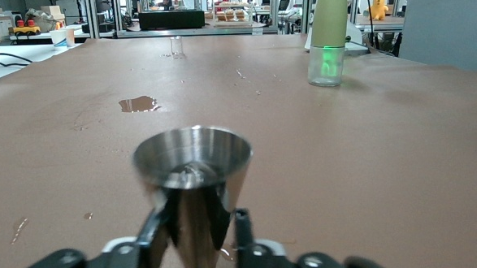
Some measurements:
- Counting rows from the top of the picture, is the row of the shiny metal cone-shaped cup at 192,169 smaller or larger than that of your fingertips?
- smaller
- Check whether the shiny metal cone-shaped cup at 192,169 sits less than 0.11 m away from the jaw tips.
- yes
